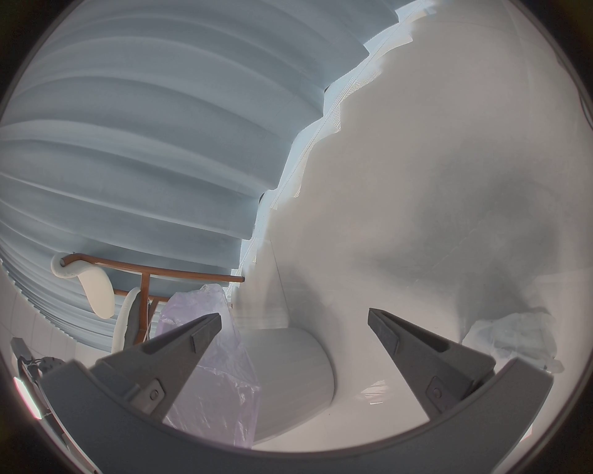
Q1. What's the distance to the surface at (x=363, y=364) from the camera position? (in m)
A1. 0.177

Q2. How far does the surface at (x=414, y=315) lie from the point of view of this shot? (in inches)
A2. 5.8

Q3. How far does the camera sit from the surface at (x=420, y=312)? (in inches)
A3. 5.6

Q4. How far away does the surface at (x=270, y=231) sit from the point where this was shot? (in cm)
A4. 52.7

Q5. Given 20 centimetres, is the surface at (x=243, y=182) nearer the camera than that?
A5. Nope

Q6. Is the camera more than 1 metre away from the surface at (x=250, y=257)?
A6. Nope

